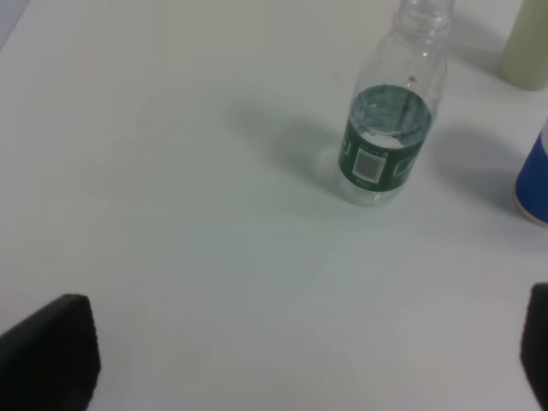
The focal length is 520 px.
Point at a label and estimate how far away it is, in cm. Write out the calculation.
Location: (390, 116)
Endpoints: (348, 122), (418, 154)
Span in pixels = √((418 - 348)² + (154 - 122)²) = 77 px
True span ≈ 5.5 cm
Depth = focal length · true span / span in pixels = 520 · 5.5 / 77 = 37.1 cm
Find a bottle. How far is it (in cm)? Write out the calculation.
Location: (400, 86)
Endpoints: (355, 86), (436, 111)
Span in pixels = √((436 - 355)² + (111 - 86)²) = 85 px
True span ≈ 5.6 cm
Depth = focal length · true span / span in pixels = 520 · 5.6 / 85 = 34.3 cm
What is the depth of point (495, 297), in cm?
36.6
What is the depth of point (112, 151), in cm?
43.8
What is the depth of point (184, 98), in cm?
48.3
